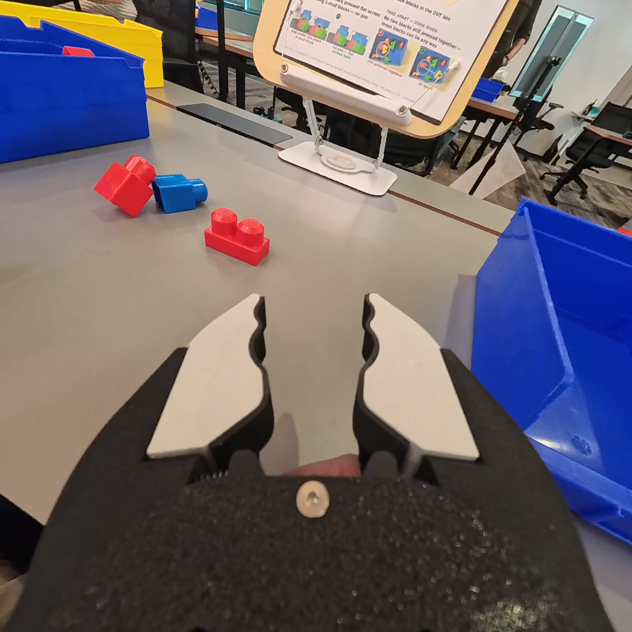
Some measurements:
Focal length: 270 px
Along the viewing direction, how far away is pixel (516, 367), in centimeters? 17.3
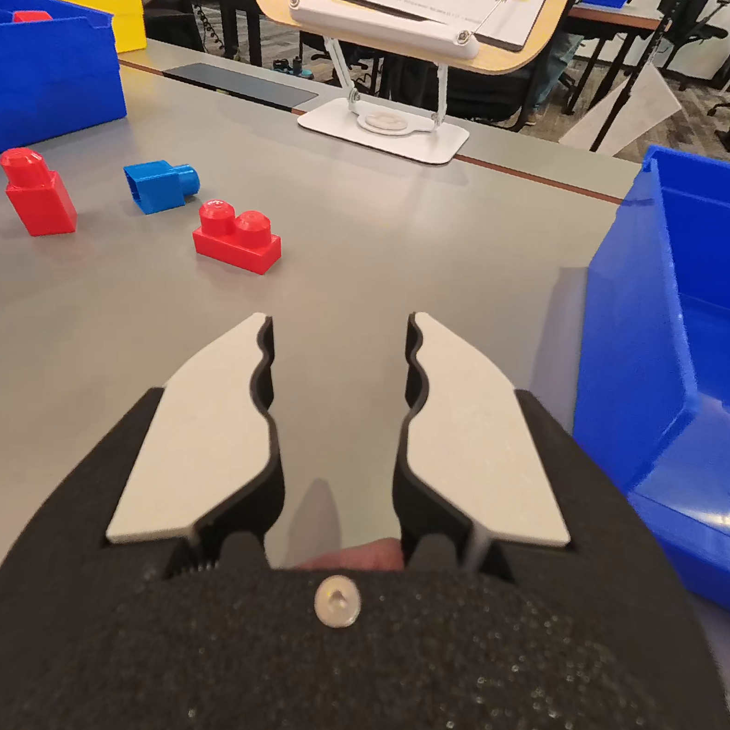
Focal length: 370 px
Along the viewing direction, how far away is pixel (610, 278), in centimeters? 27.0
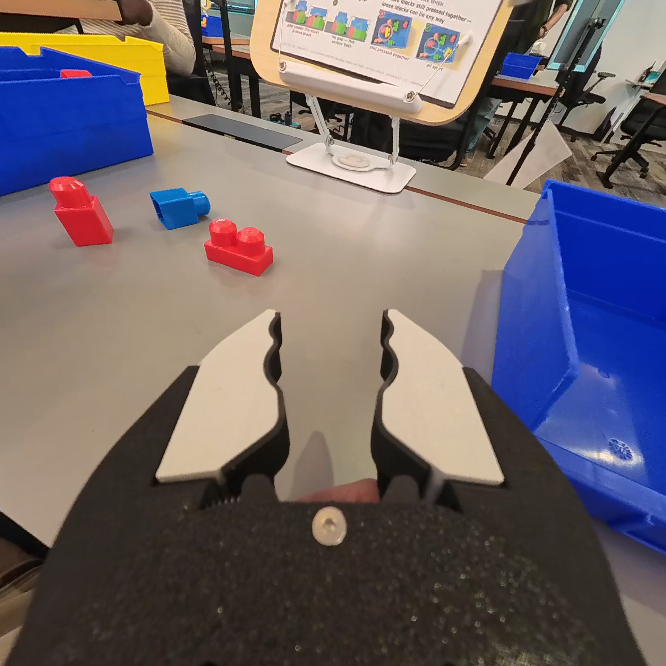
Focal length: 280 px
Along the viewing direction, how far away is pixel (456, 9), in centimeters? 34.2
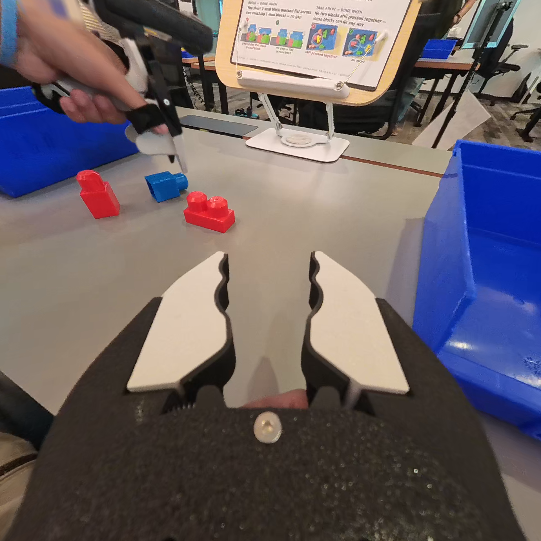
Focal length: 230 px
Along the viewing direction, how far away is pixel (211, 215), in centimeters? 30.1
